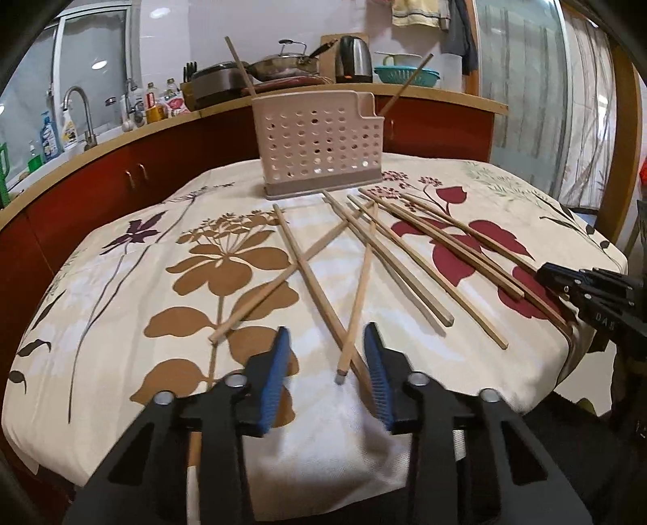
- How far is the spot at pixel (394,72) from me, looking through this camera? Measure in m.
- Somewhere near 0.737 m.
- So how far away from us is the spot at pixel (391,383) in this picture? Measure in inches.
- Somewhere near 3.1 in.
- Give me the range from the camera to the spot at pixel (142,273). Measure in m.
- Estimated at 0.221 m.
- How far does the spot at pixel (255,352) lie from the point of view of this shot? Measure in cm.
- It's roughly 14.9 cm from the lens.
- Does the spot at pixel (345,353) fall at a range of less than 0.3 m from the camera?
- Yes.
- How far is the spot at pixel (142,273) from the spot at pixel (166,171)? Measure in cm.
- My estimate is 73.1 cm.
